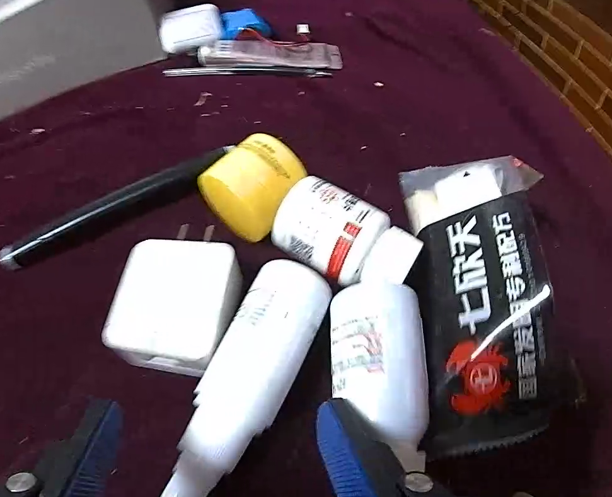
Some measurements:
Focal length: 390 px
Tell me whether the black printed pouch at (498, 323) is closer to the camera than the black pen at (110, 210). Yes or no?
Yes.
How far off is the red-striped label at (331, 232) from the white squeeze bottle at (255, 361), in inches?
It's about 2 inches.
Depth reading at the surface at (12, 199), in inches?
Around 8 inches.
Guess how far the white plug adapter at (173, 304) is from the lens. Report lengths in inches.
The depth is 6 inches.
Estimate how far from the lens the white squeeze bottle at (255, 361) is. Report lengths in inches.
5 inches or so.
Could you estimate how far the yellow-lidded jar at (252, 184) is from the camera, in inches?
I'd say 6 inches.
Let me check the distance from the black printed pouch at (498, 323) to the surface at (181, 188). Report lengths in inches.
Close to 6 inches.
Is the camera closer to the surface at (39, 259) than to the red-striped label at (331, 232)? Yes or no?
No.
